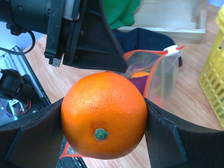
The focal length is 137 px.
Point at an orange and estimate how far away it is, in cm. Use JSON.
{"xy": [104, 115], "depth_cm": 9.8}
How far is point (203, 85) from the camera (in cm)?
37.1
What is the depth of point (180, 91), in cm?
40.8
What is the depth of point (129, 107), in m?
0.103
